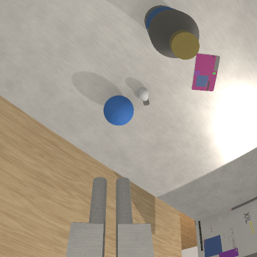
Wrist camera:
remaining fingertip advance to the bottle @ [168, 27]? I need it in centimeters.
Looks like 12 cm.
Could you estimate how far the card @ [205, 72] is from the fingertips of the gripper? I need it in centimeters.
The card @ [205, 72] is 34 cm away.
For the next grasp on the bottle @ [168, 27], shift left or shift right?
Easy: right.
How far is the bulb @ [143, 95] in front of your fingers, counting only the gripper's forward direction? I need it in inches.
Around 11 in to go.
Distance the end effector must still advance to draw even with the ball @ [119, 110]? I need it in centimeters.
Still 24 cm.
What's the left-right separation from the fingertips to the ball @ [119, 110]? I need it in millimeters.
13 mm right.
